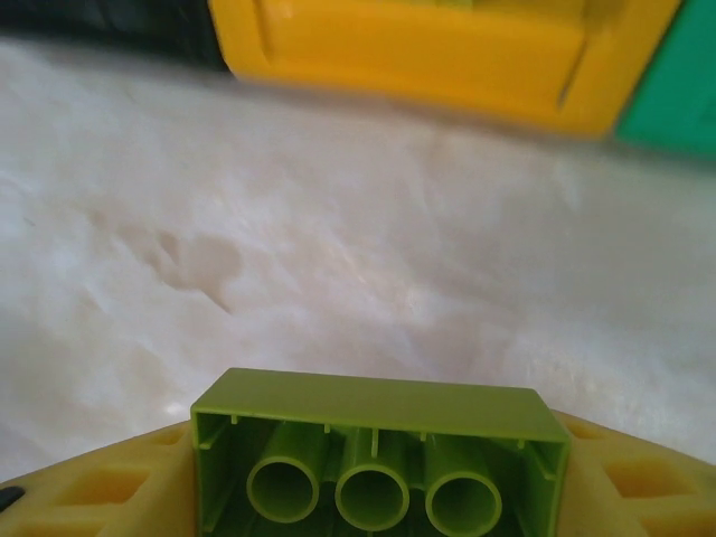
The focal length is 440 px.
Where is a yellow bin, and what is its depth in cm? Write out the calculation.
Location: (425, 52)
Endpoints: (229, 68), (644, 68)
Size in pixels = 644 - 229 = 415 px
Real size ≈ 11.9 cm
Distance = focal length × real size / size in pixels = 440 × 11.9 / 415 = 12.6 cm
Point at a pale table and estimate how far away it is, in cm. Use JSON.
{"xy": [336, 257], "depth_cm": 17.0}
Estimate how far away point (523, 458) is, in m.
0.077
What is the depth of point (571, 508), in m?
0.061
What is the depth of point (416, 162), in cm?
16.4
